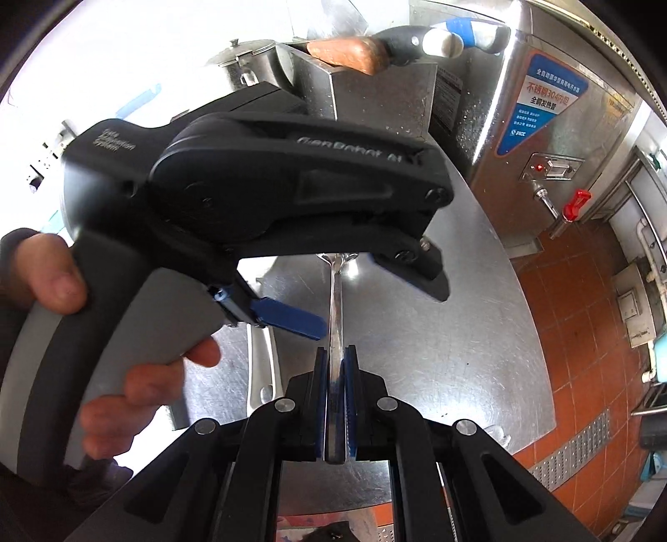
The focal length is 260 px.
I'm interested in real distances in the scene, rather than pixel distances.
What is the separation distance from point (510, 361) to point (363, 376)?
0.153 m

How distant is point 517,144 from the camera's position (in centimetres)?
22.7

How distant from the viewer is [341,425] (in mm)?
84

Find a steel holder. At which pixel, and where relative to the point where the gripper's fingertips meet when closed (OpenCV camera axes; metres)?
[375, 96], offset (0.041, -0.224, 0.074)

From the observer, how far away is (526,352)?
0.169 metres

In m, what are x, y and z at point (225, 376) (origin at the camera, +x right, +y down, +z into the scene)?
(-0.086, 0.073, 0.185)

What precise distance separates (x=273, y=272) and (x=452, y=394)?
0.173m

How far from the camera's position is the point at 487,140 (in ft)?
0.744

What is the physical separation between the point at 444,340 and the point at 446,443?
0.423ft

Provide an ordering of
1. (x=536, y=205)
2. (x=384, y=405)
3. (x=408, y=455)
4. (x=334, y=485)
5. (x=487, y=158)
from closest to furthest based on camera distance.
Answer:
(x=408, y=455) < (x=384, y=405) < (x=334, y=485) < (x=487, y=158) < (x=536, y=205)

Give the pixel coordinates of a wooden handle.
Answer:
(346, 52)

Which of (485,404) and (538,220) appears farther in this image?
(538,220)

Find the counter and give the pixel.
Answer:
[459,334]

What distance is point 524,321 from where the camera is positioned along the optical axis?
0.591 feet

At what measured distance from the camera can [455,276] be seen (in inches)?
7.89

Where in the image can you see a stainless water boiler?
(542, 125)

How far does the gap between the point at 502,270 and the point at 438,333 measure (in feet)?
0.297

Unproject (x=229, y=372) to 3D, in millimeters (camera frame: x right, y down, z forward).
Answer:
(-82, 69, 186)

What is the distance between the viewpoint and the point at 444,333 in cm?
18.4

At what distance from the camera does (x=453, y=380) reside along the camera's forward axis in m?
0.169

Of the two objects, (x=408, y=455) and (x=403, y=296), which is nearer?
(x=408, y=455)
